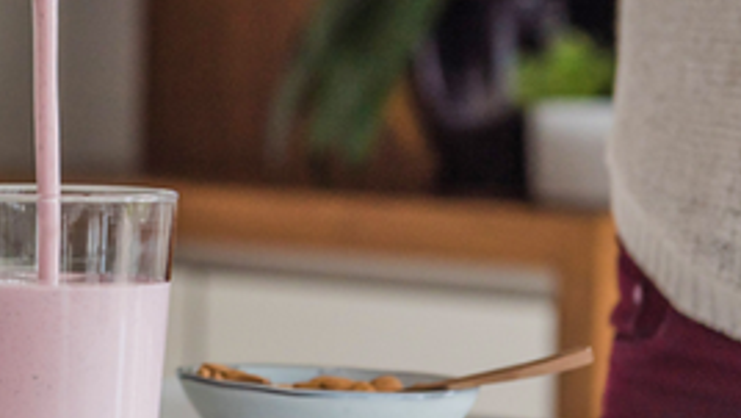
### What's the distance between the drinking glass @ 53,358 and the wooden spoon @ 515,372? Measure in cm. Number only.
25.8

